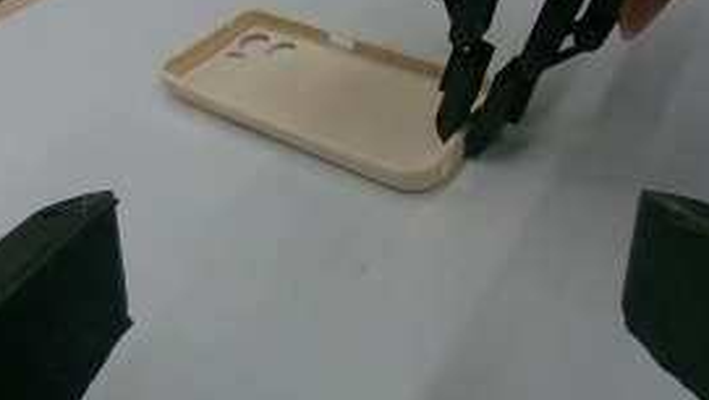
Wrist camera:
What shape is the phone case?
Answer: Rectangular with rounded corners
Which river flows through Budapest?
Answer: The Danube
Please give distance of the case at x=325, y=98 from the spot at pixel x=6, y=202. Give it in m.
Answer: roughly 0.158 m
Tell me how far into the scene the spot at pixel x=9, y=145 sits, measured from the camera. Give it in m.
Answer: roughly 0.285 m
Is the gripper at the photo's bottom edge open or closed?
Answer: It is open, with its two jaws far apart.
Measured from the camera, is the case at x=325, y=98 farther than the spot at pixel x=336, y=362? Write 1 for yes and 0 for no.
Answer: 1
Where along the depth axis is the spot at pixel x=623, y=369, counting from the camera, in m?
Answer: roughly 0.173 m
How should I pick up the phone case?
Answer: Grip it gently by its raised rim so that it doesn't bend or slip.
